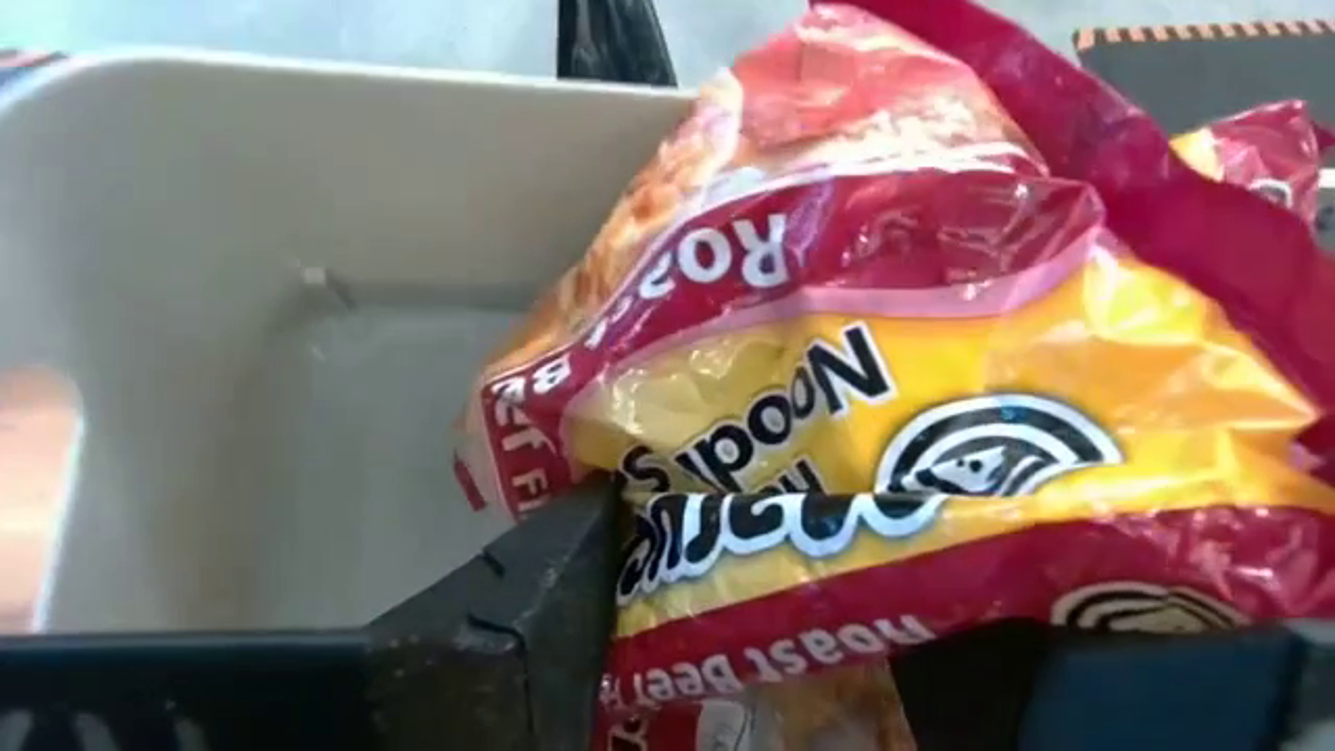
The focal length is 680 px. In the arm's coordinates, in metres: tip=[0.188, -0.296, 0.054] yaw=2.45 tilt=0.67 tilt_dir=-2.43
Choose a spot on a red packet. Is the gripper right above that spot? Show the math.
Red packet: pixel (877, 459)
Where the gripper would land: (746, 490)
Offset right in the picture ≈ 0.005 m
Offset up in the picture ≈ -0.001 m
Picture right, in the arm's axes = (cos(yaw), sin(yaw)) = (cos(2.45), sin(2.45)) = (-0.770, 0.638)
Picture up, in the arm's axes = (-sin(yaw), cos(yaw)) = (-0.638, -0.770)
Move = offset right × picture right + offset up × picture up = 0.005 × (-0.770, 0.638) + (-0.001) × (-0.638, -0.770) = (-0.003, 0.004) m
Goal = tip + move = (0.188, -0.296) + (-0.003, 0.004) = (0.185, -0.292) m
Distance to move = √((-0.003)² + 0.004²) = 0.005 m
Lined up (within 0.02 m)? 0.005 < 0.02, so yes
